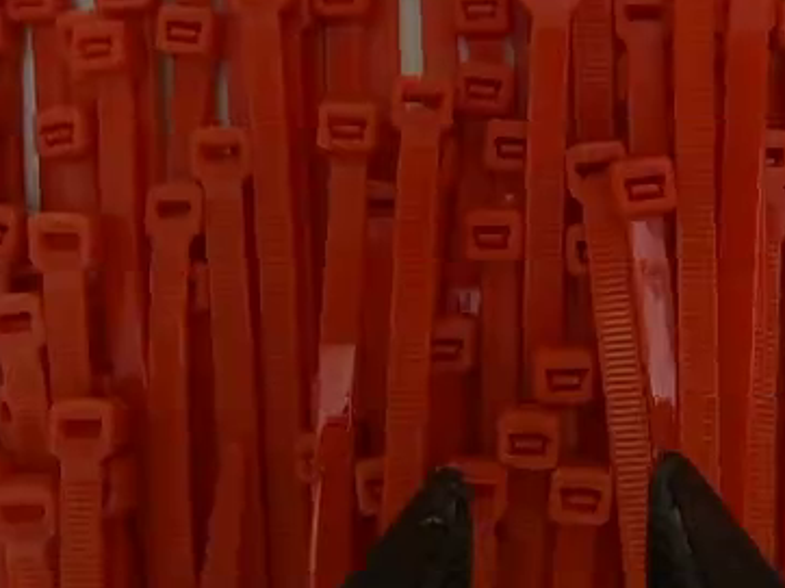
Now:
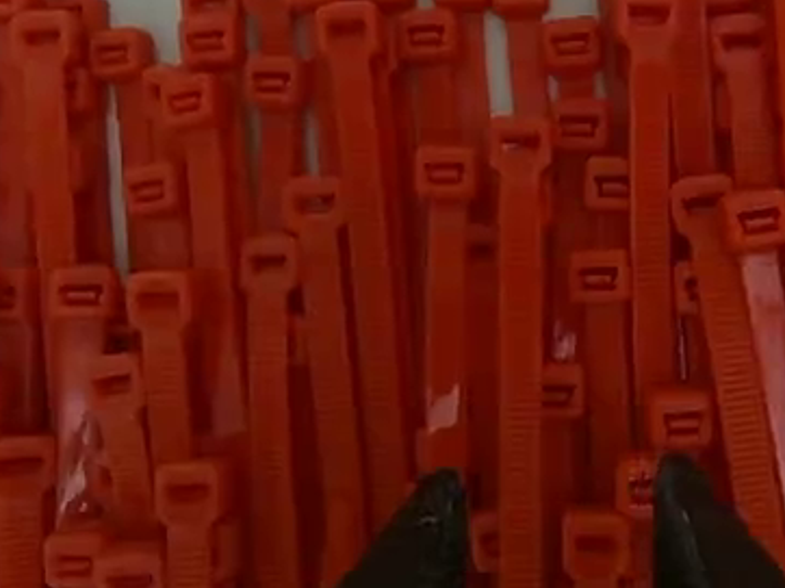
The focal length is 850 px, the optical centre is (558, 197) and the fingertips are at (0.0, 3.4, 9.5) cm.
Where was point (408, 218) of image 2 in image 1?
[312, 170]
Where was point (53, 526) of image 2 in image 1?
out of view
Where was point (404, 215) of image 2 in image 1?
[308, 168]
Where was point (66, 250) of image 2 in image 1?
out of view
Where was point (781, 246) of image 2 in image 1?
[667, 213]
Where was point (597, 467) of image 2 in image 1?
[484, 420]
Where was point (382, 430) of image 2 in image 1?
[279, 377]
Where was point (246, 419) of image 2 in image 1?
[144, 360]
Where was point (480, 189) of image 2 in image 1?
[381, 146]
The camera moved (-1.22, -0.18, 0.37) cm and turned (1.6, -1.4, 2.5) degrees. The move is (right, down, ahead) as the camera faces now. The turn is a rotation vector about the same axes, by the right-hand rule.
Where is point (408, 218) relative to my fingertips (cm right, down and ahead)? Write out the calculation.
In image 1: (312, 170)
Lens distortion: small
Without the rotation = (312, 170) rotated by (-1.6, 1.4, -2.5) degrees = (334, 204)
Disparity in x = 334 - 408 = -74 px
Pixels from centre = 334 - 558 = -224 px
Depth = (focal length × move right - pixels from centre × move ahead) / disparity = (850 × (-1.22) - (-224) × 0.37) / (-74) = (-1037 - (-82.88)) / (-74) = -954.12 / (-74) = 12.9 cm
Right of the camera = (x - centre x) × depth / focal length = (408 - 558) × 12.9 / 850 = -2.3 cm
Down from the camera = (y - centre y) × depth / focal length = (218 - 197) × 12.9 / 850 = 0.3 cm
Offset = (right, down, depth) - fingertips = (-2.3, 0.3, 12.9) - (0.0, 3.4, 9.5) = (-2.3, -3.1, 3.4) cm
Between the fingers? no
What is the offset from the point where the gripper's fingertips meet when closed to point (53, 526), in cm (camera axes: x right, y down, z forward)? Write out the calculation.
In image 1: out of view, so can't triangulate
Depth by eye ≈ 12.5 cm
Right of the camera = (x - centre x) × depth / focal length = (53 - 558) × 12.5 / 850 = -7.4 cm
Down from the camera = (y - centre y) × depth / focal length = (526 - 197) × 12.5 / 850 = 4.8 cm
Offset = (right, down, depth) - fingertips = (-7.4, 4.8, 12.5) - (0.0, 3.4, 9.5) = (-7.4, 1.4, 3.0) cm
Between the fingers? no
